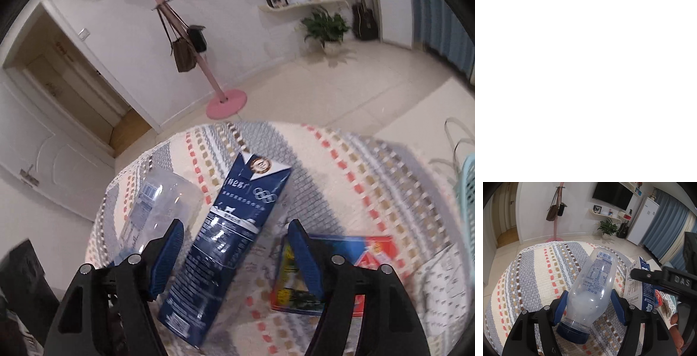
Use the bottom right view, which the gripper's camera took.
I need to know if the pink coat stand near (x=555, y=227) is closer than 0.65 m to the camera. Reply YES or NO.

NO

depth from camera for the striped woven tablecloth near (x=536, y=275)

0.127 m

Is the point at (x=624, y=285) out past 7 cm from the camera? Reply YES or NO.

YES

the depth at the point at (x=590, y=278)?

0.111 m

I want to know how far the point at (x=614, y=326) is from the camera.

0.115 m

